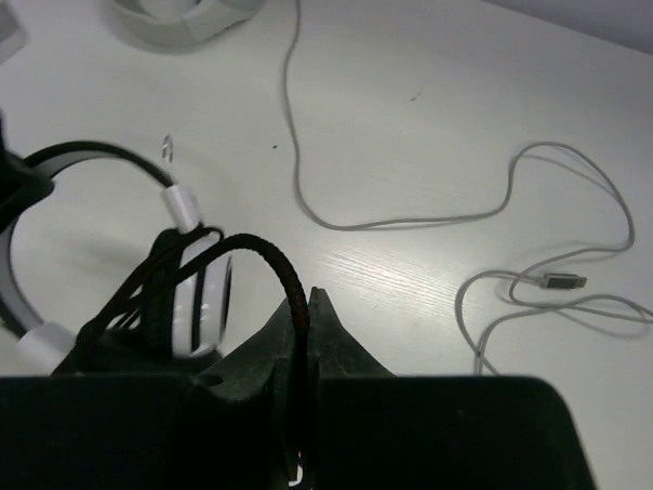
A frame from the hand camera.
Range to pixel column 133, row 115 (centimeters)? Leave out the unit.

49.5

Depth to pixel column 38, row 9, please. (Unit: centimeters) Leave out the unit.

52.5

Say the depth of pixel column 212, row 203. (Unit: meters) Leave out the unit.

0.473

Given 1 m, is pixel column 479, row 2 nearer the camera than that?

yep

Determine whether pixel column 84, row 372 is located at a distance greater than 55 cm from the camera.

nope

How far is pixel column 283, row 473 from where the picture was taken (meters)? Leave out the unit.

0.069

